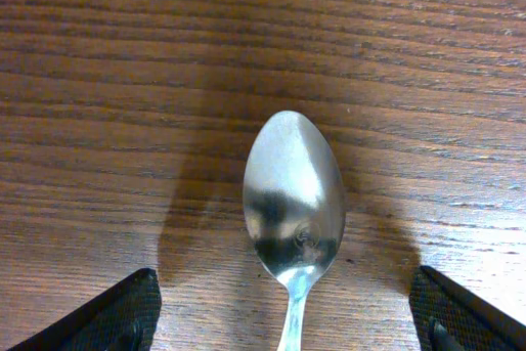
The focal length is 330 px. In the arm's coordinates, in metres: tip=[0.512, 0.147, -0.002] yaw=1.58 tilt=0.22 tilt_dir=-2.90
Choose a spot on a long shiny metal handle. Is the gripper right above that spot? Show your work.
Long shiny metal handle: at (292, 332)
Where the gripper would land: (284, 285)
Error right in the picture ≈ 0.003 m
Error up in the picture ≈ -0.005 m
Picture right, in the arm's axes = (cos(yaw), sin(yaw)) = (cos(1.58), sin(1.58)) = (-0.009, 1.000)
Picture up, in the arm's axes = (-sin(yaw), cos(yaw)) = (-1.000, -0.009)
Move = error right × picture right + error up × picture up = 0.003 × (-0.009, 1.000) + (-0.005) × (-1.000, -0.009) = (0.005, 0.003) m
New position = tip + move = (0.512, 0.147) + (0.005, 0.003) = (0.517, 0.150) m
Length of the move = √(0.005² + 0.003²) = 0.006 m
Lined up (within 0.02 m)? 0.006 < 0.02, so yes
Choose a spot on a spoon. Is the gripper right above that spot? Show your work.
Spoon: at (294, 211)
Where the gripper would land: (284, 285)
Error right in the picture ≈ 0.002 m
Error up in the picture ≈ 0.027 m
Picture right, in the arm's axes = (cos(yaw), sin(yaw)) = (cos(1.58), sin(1.58)) = (-0.009, 1.000)
Picture up, in the arm's axes = (-sin(yaw), cos(yaw)) = (-1.000, -0.009)
Move = error right × picture right + error up × picture up = 0.002 × (-0.009, 1.000) + 0.027 × (-1.000, -0.009) = (-0.027, 0.002) m
New position = tip + move = (0.512, 0.147) + (-0.027, 0.002) = (0.485, 0.149) m
Length of the move = √((-0.027)² + 0.002²) = 0.027 m
Lined up (within 0.02 m)? 0.027 ≥ 0.02, so no
